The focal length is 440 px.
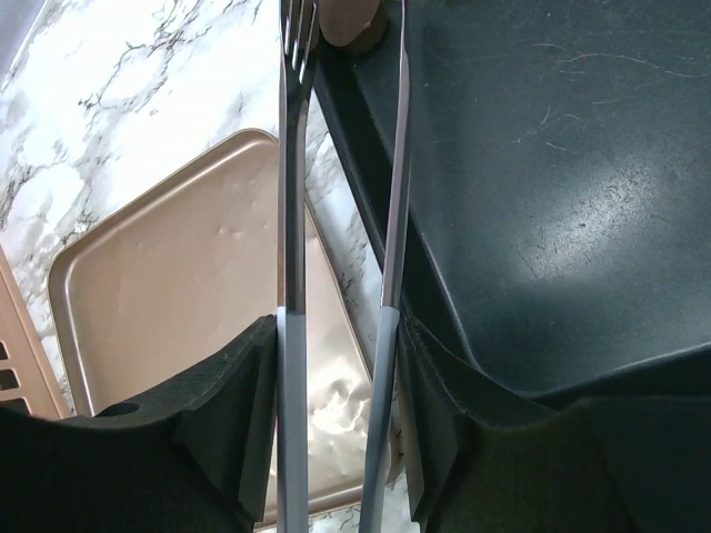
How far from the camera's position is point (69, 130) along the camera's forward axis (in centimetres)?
29.2

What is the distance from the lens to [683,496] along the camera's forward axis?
0.030 metres

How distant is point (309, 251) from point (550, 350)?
4.46 inches

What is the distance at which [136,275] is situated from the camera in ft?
0.837

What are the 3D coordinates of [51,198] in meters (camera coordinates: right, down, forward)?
(-0.211, -0.051, 0.295)

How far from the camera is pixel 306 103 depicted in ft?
0.521

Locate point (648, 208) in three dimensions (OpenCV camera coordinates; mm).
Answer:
(106, -23, 157)

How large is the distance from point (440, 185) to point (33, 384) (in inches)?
10.87

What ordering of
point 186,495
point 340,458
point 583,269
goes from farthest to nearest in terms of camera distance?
point 340,458 > point 583,269 > point 186,495

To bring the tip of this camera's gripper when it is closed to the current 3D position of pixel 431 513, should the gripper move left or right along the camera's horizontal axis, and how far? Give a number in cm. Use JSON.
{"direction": "right", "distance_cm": 2.1}

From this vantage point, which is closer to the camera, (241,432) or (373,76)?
(241,432)

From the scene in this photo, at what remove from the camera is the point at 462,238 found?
7.21 inches

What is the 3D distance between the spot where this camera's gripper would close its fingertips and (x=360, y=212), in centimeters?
5.2

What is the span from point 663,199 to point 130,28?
31.0 centimetres

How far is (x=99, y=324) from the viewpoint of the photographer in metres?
0.266

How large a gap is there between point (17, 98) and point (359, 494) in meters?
0.363

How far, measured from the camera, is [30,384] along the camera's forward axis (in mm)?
270

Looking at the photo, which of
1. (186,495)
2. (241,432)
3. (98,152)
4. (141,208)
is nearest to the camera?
(186,495)

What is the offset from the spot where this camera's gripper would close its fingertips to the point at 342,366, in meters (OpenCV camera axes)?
(-0.001, 0.024, 0.049)

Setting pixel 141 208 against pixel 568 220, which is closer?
pixel 568 220

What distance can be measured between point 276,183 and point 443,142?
0.279 ft

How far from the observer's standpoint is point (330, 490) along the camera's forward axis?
7.79 inches

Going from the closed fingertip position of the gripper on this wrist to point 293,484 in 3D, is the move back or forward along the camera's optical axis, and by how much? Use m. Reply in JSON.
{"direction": "back", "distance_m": 0.028}

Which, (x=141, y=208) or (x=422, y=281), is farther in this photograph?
(x=141, y=208)

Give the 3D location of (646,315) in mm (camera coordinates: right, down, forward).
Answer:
(103, 16, 155)

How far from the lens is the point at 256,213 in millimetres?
223

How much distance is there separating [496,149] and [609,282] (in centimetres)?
6.9
